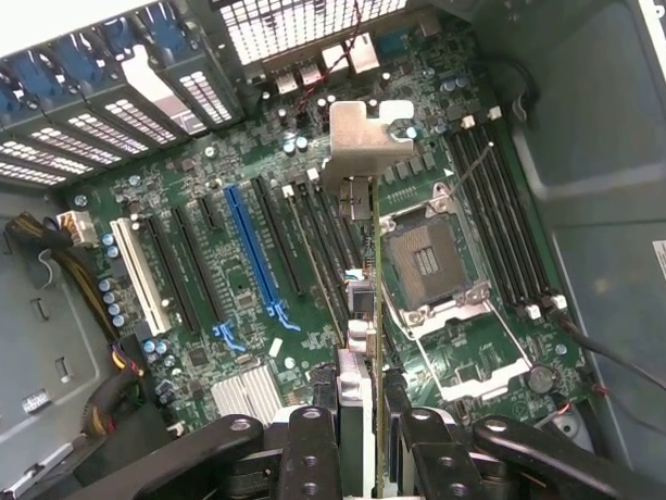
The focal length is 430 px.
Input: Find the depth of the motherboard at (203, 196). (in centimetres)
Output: 30.2 cm.
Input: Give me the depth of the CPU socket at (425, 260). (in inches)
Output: 12.4 in.
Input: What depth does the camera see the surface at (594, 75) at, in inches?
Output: 8.8 in.
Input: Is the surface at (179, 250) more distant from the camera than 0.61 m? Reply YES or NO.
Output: NO.
